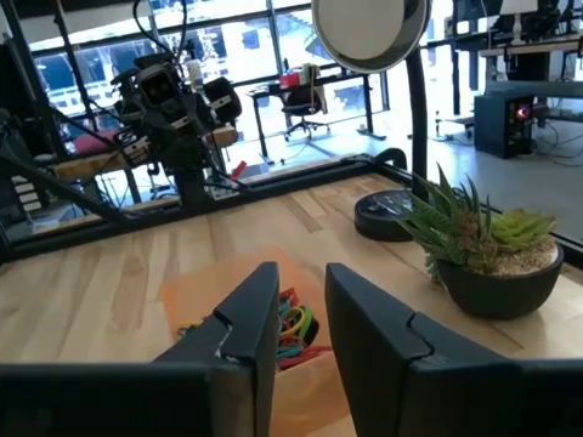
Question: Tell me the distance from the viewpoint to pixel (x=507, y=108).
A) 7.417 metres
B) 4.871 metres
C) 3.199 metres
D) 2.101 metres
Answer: C)

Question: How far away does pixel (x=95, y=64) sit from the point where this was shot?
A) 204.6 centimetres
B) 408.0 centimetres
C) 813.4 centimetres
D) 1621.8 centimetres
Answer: B)

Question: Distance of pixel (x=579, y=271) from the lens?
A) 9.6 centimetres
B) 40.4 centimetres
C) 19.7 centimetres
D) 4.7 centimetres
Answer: B)

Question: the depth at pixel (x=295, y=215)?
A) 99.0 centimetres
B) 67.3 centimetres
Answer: B)

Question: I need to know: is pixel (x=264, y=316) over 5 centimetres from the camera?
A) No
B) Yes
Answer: B)

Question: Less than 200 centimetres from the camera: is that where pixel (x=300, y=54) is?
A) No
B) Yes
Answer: A)

